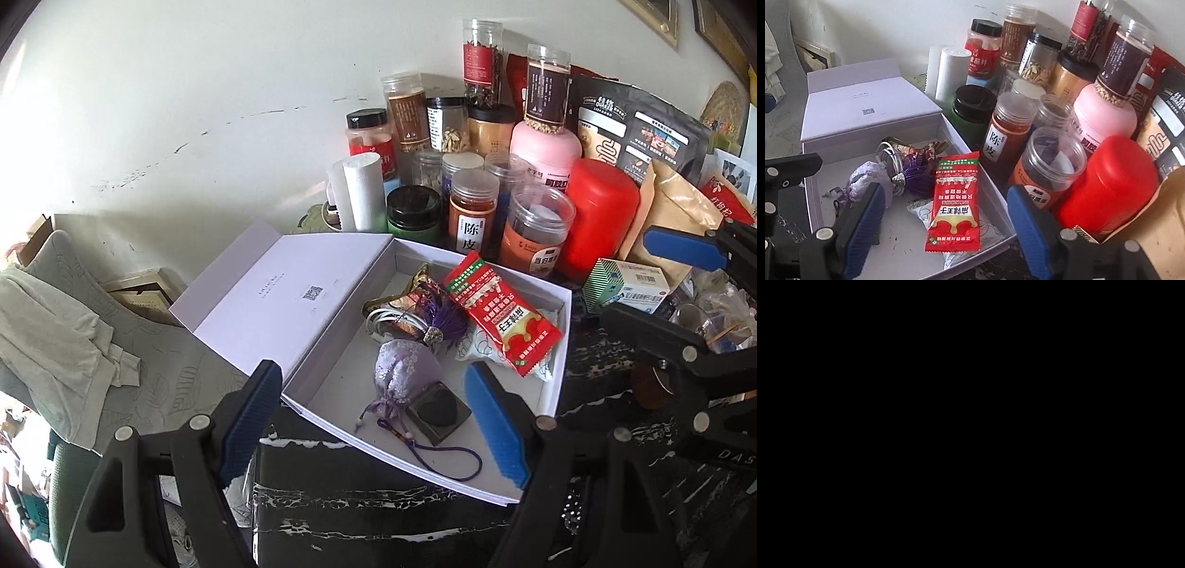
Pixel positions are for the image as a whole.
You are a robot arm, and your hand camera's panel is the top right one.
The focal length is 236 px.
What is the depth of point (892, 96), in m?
0.434
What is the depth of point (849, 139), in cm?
33.3
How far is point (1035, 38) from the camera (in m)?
0.356
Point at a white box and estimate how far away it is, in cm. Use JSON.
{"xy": [908, 276], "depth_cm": 23.7}
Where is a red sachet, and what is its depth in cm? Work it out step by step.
Pixel: (954, 200)
Opposite edges: (931, 203), (979, 203)
Size in pixels = 979 - 931 = 48 px
Physical size ≈ 5.8 cm
Distance = focal length × physical size / size in pixels = 236 × 5.8 / 48 = 28.5 cm
